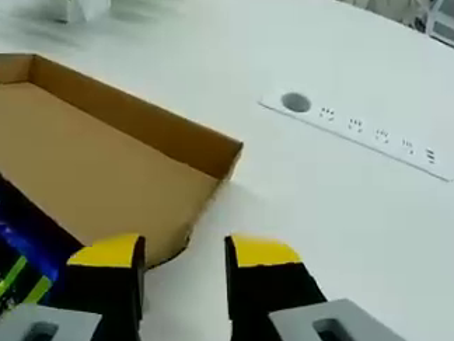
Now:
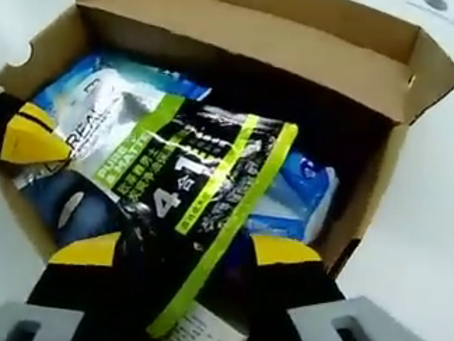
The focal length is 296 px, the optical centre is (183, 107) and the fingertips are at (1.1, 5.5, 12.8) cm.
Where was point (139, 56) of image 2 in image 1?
out of view
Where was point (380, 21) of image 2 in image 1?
[203, 137]
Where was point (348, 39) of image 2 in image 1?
[169, 154]
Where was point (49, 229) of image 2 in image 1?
out of view
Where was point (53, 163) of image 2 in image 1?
out of view
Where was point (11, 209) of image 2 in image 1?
out of view
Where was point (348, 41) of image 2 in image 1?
[169, 156]
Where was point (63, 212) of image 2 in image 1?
out of view
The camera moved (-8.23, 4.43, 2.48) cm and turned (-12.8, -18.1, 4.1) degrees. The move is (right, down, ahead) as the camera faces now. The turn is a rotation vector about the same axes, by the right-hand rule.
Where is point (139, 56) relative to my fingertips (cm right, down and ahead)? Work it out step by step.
Match in image 1: out of view, so can't triangulate
Depth ≈ 25.1 cm
Right of the camera = (x - centre x) × depth / focal length = (139 - 183) × 25.1 / 296 = -3.7 cm
Down from the camera = (y - centre y) × depth / focal length = (56 - 107) × 25.1 / 296 = -4.3 cm
From the fingertips = (right, down, depth) - fingertips = (-3.7, -4.3, 25.1) - (1.1, 5.5, 12.8) = (-4.8, -9.8, 12.3) cm
Between the fingers? no
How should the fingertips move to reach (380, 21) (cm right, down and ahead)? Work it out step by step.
Match in image 1: (203, 137)
Lens distortion: too large to triangulate
Depth ≈ 21.9 cm
Right of the camera ≈ 18.0 cm
Down from the camera ≈ -7.8 cm
From the fingertips = (right, down, depth) - fingertips = (18.0, -7.8, 21.9) - (1.1, 5.5, 12.8) = (16.9, -13.3, 9.1) cm
Between the fingers? no
